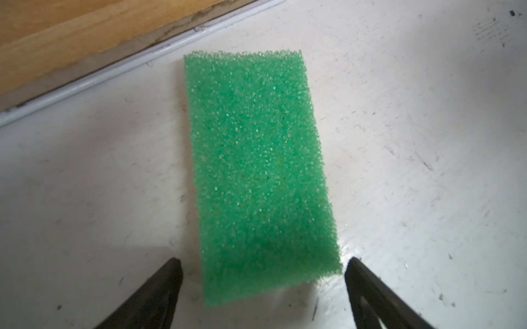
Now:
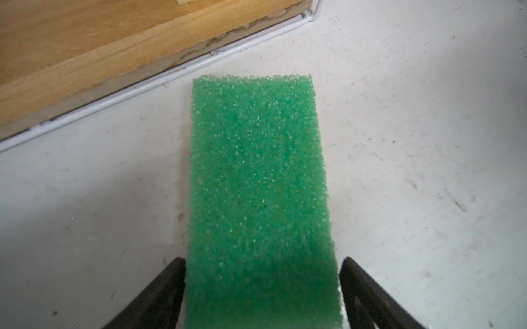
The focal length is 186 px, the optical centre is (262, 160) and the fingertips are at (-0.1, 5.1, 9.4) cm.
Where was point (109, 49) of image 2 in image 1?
[80, 22]
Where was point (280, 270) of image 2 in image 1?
[287, 233]
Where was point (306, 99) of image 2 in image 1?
[298, 74]
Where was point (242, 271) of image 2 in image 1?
[252, 238]
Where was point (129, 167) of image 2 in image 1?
[120, 152]
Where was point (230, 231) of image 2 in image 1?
[237, 203]
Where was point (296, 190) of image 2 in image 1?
[294, 161]
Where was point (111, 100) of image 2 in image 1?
[89, 81]
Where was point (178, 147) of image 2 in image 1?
[171, 128]
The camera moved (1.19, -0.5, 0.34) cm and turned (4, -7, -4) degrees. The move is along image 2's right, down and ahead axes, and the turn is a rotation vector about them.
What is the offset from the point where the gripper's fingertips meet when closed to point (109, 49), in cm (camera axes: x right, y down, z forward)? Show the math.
In image 1: (80, 22)
Lens distortion: small
Without the rotation = (80, 22) rotated by (-4, 7, 4) degrees = (135, 43)
Parallax in x = 135 - 109 = 26 px
Pixels from centre = 135 - 262 = -127 px
Depth = (focal length · move right - pixels from centre · move ahead) / parallax = (186 · 1.19 - (-127) · 0.34) / 26 = (221.34 - (-43.18)) / 26 = 264.52 / 26 = 10.2 cm
Right of the camera ≈ -8.5 cm
Down from the camera ≈ -5.7 cm
Offset = (right, down, depth) - fingertips = (-8.5, -5.7, 10.2) - (-0.1, 5.1, 9.4) = (-8.4, -10.8, 0.8) cm
Between the fingers? no
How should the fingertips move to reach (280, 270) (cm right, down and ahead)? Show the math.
In image 1: (287, 233)
Lens distortion: small
Without the rotation = (287, 233) rotated by (-4, 7, 4) degrees = (306, 253)
Parallax in x = 306 - 280 = 26 px
Pixels from centre = 306 - 262 = 44 px
Depth = (focal length · move right - pixels from centre · move ahead) / parallax = (186 · 1.19 - 44 · 0.34) / 26 = (221.34 - 14.96) / 26 = 206.38 / 26 = 7.9 cm
Right of the camera ≈ 0.8 cm
Down from the camera ≈ 4.4 cm
Offset = (right, down, depth) - fingertips = (0.8, 4.4, 7.9) - (-0.1, 5.1, 9.4) = (0.9, -0.7, -1.5) cm
Between the fingers? maybe
